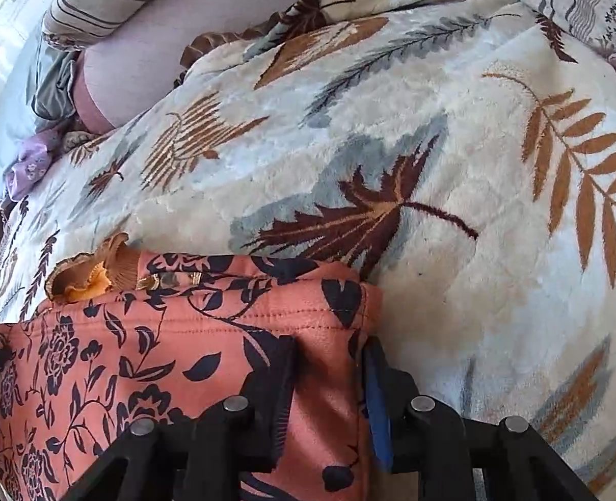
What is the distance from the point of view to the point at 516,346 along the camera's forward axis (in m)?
0.104

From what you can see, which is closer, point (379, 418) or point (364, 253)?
point (379, 418)

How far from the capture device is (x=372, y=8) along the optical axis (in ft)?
0.974

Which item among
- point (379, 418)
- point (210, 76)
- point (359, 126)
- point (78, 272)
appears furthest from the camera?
point (210, 76)

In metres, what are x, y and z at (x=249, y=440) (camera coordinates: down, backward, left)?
(0.048, -0.069, 0.016)

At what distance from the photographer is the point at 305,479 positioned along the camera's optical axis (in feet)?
0.296

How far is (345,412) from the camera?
10.1cm

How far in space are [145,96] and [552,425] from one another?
25.23 inches

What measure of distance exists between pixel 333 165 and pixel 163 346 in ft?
0.491

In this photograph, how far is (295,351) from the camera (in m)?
0.111

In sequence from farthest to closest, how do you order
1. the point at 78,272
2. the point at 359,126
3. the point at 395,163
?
the point at 78,272 → the point at 359,126 → the point at 395,163

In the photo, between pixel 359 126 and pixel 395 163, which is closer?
pixel 395 163

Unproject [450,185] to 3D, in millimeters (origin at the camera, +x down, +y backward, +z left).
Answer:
(-34, -146, -72)

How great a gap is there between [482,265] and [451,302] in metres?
0.023

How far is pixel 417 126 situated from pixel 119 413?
0.250 meters

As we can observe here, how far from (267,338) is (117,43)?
22.93 inches

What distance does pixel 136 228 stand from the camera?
0.261m

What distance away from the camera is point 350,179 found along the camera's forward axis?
18.5cm

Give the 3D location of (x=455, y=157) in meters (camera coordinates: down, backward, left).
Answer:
(-0.051, -0.149, -0.078)

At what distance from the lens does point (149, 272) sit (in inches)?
7.78

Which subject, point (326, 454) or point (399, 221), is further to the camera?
point (399, 221)

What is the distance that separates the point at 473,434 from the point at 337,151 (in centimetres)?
18.0

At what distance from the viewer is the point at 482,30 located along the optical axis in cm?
21.1
